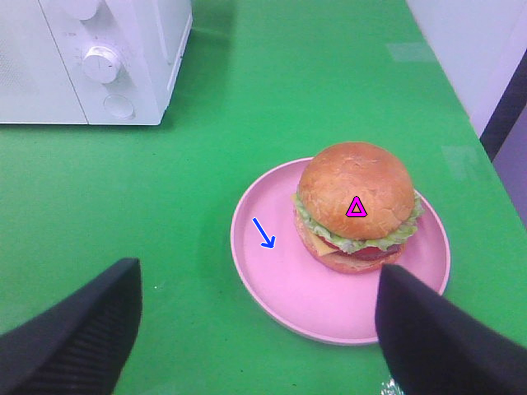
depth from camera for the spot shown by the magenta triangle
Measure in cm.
32.2 centimeters
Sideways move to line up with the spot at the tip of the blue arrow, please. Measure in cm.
right by 1.2 centimeters
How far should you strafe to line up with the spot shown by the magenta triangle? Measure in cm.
right by 7.6 centimeters
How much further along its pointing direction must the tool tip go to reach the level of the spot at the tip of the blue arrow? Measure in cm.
25.1 centimeters
